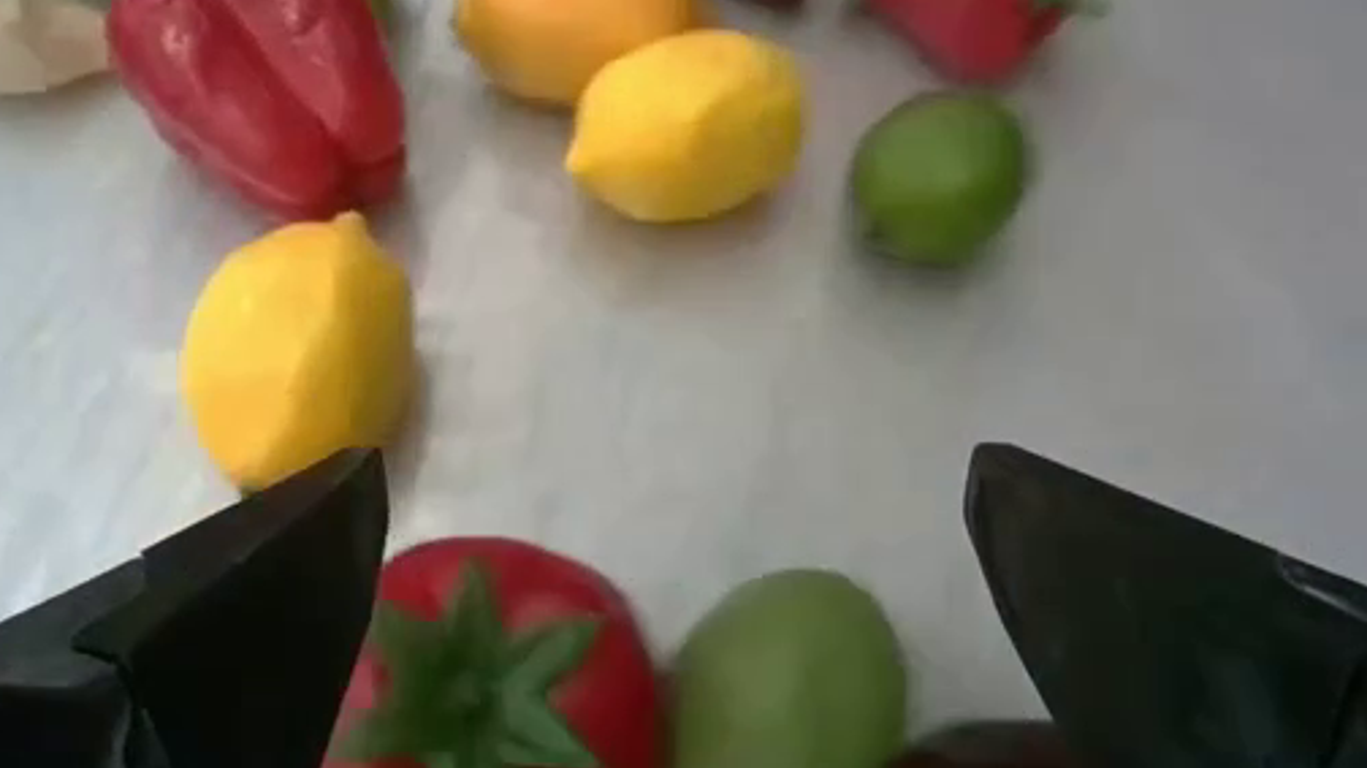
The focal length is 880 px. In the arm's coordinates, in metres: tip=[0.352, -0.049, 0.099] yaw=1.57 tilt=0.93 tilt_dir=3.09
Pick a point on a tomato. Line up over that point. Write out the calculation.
Tomato: at (494, 682)
Going straight down, the gripper lands at: (633, 618)
Error right in the image: about -0.024 m
Error up in the image: about -0.013 m
Image right, in the arm's axes = (cos(yaw), sin(yaw)) = (cos(1.57), sin(1.57)) = (0.001, 1.000)
Image up, in the arm's axes = (-sin(yaw), cos(yaw)) = (-1.000, 0.001)
Move = error right * image right + error up * image up = -0.024 * (0.001, 1.000) + (-0.013) * (-1.000, 0.001) = (0.013, -0.024) m
Target = tip + move = (0.352, -0.049) + (0.013, -0.024) = (0.365, -0.073) m
Distance to move = sqrt(0.013^2 + (-0.024)^2) = 0.027 m
Lined up before moving (within 0.02 m)? 0.027 >= 0.02, so no
